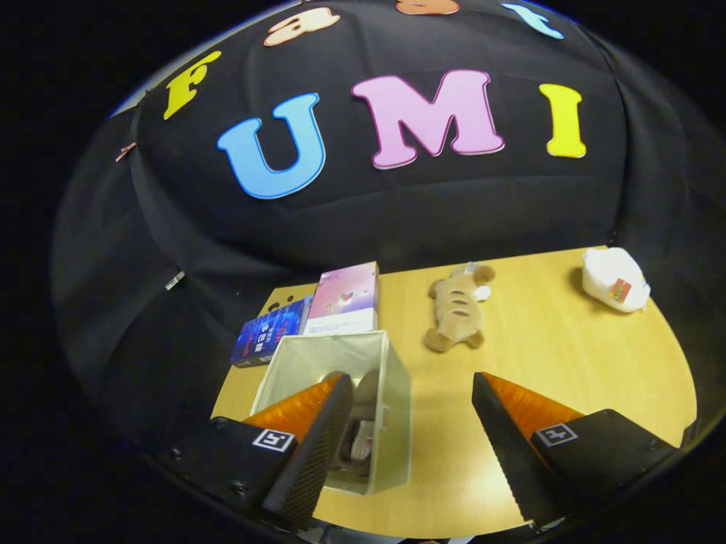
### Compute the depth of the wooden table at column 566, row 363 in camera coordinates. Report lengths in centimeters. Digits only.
31.5

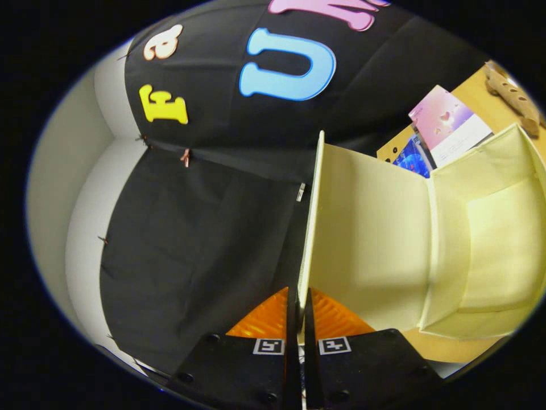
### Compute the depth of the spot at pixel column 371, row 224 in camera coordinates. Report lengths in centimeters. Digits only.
18.4

